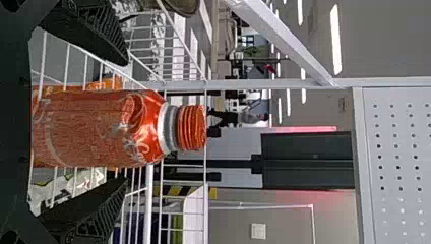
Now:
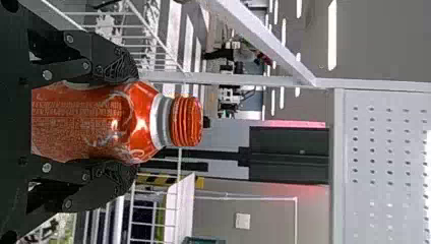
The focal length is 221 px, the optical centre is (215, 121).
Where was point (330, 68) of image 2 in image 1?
[336, 72]
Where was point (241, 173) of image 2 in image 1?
[255, 181]
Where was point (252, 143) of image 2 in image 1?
[264, 150]
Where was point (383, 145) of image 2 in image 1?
[407, 141]
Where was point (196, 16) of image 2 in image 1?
[200, 31]
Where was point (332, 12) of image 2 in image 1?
[334, 17]
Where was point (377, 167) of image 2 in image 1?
[402, 162]
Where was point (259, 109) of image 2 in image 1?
[266, 117]
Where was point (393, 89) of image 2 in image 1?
[412, 85]
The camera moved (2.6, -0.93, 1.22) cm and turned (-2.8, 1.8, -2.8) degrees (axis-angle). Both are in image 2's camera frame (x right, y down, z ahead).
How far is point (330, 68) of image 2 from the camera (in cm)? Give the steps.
Match in image 1: (336, 72)
Lens distortion: small
Without the rotation = (336, 72) rotated by (2.8, -1.8, 2.8) degrees = (331, 67)
Disparity in x = 331 − 330 = 1 px, too small to triangulate
Depth by eye ≈ 369.8 cm
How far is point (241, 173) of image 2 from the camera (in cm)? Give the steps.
Match in image 1: (255, 181)
Lens distortion: small
Without the rotation = (255, 181) rotated by (2.8, -1.8, 2.8) degrees = (245, 171)
Disparity in x = 245 − 241 = 4 px, too small to triangulate
Depth by eye ≈ 197.3 cm
